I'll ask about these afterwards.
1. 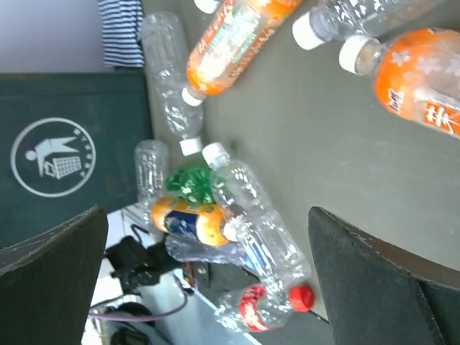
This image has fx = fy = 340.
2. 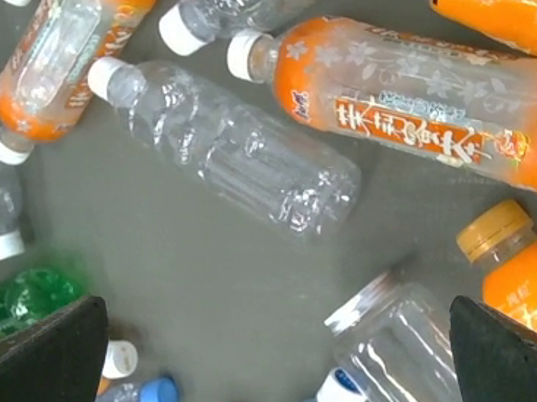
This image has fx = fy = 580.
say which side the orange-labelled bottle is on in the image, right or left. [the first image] right
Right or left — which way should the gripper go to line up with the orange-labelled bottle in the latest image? left
